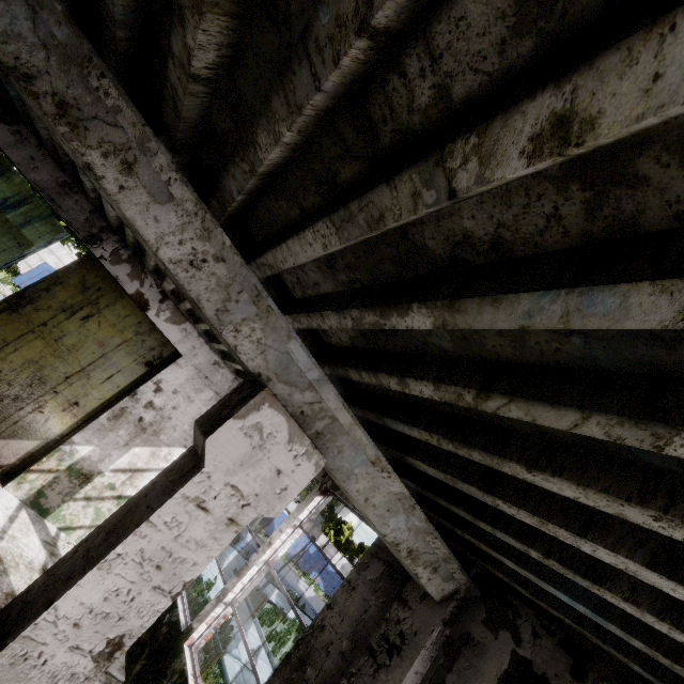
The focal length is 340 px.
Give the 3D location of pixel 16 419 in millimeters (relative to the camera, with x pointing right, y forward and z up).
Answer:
(-6352, 6676, -1512)

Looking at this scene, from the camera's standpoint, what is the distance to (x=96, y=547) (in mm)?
2178

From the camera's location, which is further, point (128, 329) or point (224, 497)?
point (128, 329)

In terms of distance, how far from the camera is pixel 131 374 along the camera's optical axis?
25.1 ft

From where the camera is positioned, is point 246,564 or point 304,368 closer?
point 304,368

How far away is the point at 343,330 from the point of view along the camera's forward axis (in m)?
2.72

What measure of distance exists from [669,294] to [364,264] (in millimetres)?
1338

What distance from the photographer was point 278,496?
8.39ft

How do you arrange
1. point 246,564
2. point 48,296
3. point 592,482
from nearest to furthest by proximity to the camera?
1. point 592,482
2. point 246,564
3. point 48,296

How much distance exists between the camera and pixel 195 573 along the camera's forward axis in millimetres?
2273

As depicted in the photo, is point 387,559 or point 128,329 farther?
point 128,329

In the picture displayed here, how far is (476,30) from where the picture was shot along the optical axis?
917mm

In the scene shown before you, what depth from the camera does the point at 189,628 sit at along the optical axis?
552 cm

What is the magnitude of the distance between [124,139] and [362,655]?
5073 millimetres

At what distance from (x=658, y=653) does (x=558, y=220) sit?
9.13 ft

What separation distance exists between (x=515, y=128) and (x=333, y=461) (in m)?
2.64

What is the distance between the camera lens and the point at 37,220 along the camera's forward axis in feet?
26.0

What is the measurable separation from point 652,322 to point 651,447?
1.76 feet

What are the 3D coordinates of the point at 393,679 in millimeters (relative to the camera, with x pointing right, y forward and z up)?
(508, 3354, -3306)

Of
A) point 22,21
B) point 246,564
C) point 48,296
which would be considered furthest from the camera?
point 48,296

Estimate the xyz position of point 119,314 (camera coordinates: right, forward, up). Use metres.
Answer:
(-4.87, 7.48, 0.60)

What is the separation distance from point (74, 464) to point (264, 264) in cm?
720

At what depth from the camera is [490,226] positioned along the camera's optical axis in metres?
1.25
